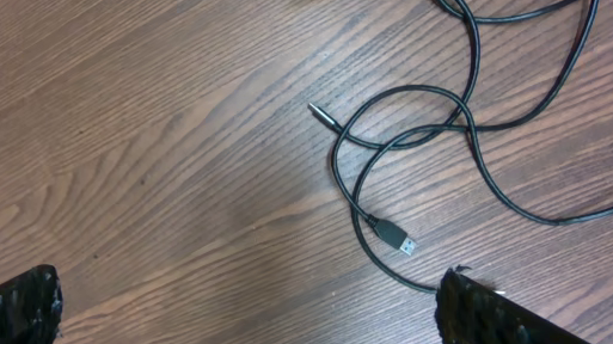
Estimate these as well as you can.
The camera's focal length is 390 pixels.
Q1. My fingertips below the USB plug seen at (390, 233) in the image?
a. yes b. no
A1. a

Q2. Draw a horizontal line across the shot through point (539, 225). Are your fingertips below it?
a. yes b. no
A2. a

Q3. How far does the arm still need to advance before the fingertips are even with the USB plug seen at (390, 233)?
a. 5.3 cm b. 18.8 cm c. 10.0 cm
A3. b

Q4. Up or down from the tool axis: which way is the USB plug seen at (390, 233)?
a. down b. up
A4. a

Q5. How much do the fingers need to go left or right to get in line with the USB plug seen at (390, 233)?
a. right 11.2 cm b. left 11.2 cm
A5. a

